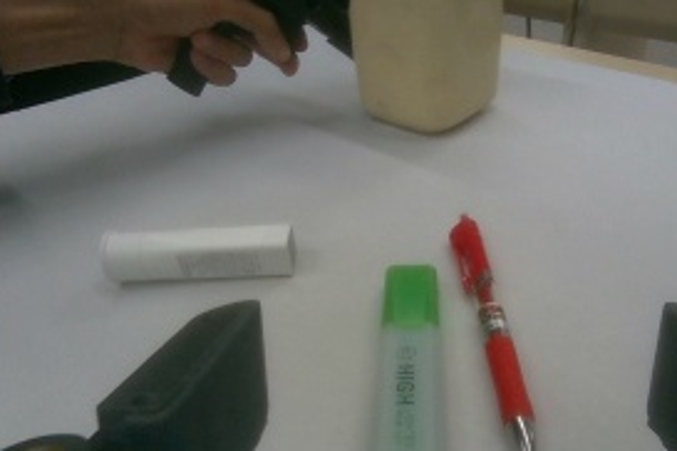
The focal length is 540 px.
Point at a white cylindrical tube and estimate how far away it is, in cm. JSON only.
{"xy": [197, 253], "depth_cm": 25.6}
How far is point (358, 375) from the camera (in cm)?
21.6
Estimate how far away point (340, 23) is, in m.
0.35
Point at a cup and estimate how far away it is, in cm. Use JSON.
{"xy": [425, 60], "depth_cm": 34.1}
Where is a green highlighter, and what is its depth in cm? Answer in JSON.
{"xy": [407, 395], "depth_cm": 18.9}
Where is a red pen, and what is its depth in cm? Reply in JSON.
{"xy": [492, 333], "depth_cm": 21.6}
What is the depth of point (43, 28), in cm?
29.9
